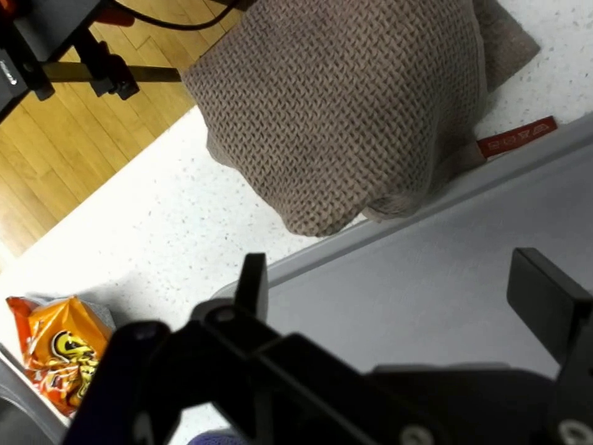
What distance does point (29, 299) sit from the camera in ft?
1.345

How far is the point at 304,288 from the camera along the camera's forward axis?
34.6 cm

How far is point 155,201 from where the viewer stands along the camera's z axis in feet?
1.172

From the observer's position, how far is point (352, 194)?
227 millimetres

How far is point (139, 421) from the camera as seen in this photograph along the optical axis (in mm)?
82

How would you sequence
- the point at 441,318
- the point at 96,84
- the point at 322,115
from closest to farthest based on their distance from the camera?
the point at 322,115
the point at 441,318
the point at 96,84

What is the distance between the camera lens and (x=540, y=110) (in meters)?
0.275

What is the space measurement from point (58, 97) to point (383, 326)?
132.3cm

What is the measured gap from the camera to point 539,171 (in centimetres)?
28.3

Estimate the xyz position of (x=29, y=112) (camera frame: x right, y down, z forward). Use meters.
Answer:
(-0.803, -0.332, 1.366)

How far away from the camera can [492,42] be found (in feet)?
0.869

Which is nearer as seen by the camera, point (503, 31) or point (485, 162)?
point (503, 31)

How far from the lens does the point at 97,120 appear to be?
131.9 centimetres

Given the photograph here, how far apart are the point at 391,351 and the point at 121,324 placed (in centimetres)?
23.6

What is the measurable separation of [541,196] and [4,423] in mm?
594

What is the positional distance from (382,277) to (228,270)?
0.122 m

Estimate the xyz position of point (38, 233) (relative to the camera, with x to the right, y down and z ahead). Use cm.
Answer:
(-85.0, 3.5, 150.2)

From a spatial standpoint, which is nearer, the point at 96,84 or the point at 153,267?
the point at 153,267

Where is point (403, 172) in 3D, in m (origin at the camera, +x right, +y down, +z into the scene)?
(0.053, -0.025, 0.222)

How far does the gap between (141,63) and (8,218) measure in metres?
0.731

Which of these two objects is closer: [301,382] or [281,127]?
[301,382]

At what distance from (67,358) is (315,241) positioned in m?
0.228

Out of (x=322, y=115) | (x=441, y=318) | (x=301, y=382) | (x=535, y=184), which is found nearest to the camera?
(x=301, y=382)
